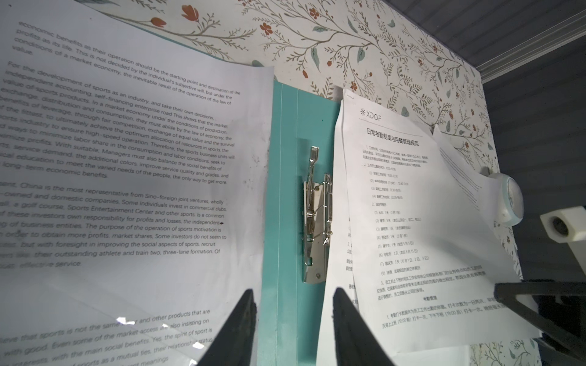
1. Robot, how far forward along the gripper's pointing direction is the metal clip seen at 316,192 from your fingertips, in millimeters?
132 mm
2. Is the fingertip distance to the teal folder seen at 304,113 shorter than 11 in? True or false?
true
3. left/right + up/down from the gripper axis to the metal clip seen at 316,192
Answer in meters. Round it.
right 0.03 m; down 0.02 m
